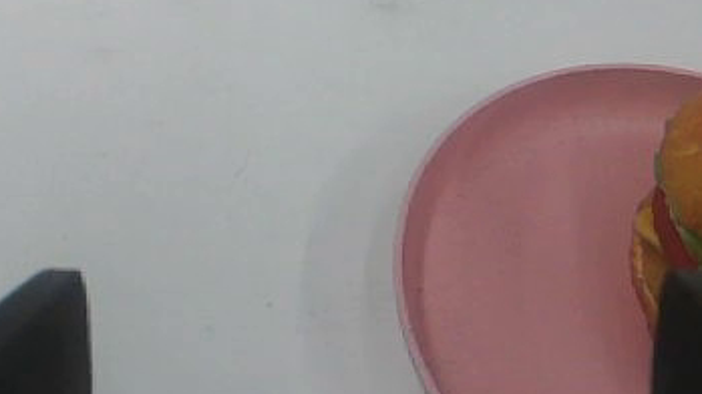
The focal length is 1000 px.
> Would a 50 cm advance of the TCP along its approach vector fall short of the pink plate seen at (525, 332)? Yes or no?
no
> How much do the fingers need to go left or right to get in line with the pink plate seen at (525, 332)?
0.06 m right
